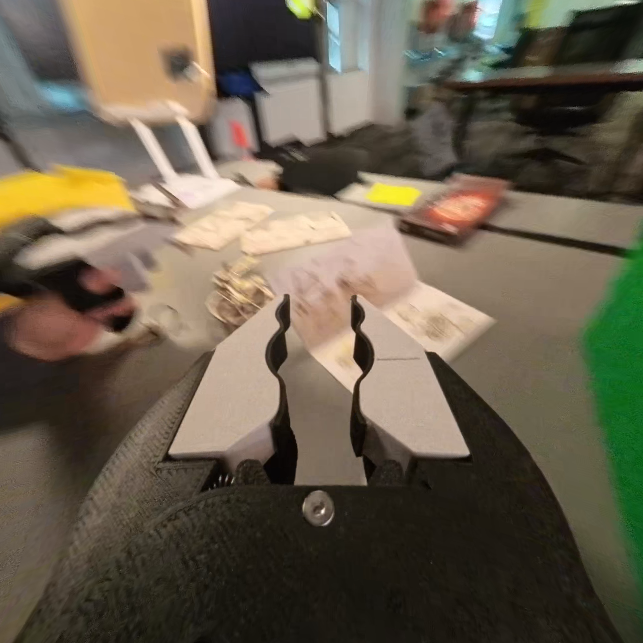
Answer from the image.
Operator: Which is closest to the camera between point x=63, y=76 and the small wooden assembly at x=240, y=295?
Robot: the small wooden assembly at x=240, y=295
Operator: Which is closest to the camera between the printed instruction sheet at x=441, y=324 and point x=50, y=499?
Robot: point x=50, y=499
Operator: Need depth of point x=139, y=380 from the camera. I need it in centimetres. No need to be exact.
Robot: approx. 25 cm
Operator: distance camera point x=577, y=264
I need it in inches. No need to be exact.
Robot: approx. 13 in
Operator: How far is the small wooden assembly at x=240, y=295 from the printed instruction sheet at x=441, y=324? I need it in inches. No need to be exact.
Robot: approx. 9 in
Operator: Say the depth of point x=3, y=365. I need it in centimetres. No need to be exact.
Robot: approx. 28 cm
